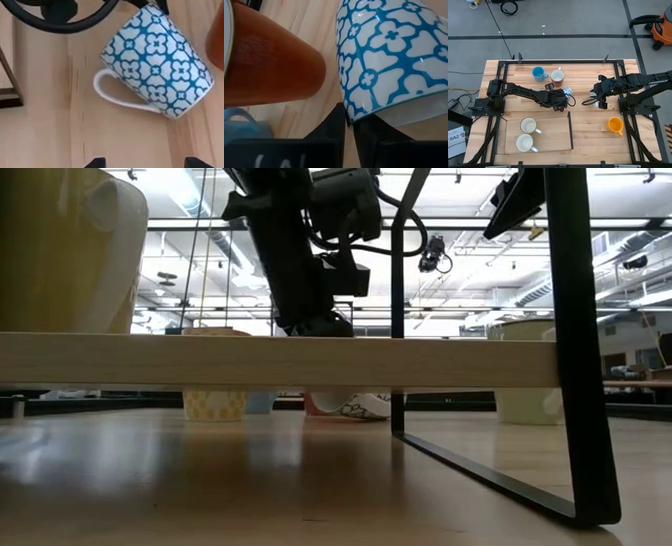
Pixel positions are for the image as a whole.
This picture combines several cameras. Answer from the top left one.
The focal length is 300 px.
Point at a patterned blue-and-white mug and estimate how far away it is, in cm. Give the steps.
Position in the image: (155, 60)
Edge pixels: (113, 35), (188, 110)
Size in pixels = sqrt((188 - 113)**2 + (110 - 35)**2) = 106 px
Real size ~ 11.0 cm
Depth = focal length * real size / size in pixels = 300 * 11.0 / 106 = 31.1 cm
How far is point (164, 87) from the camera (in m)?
0.308
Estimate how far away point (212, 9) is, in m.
0.423
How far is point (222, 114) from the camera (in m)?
0.366
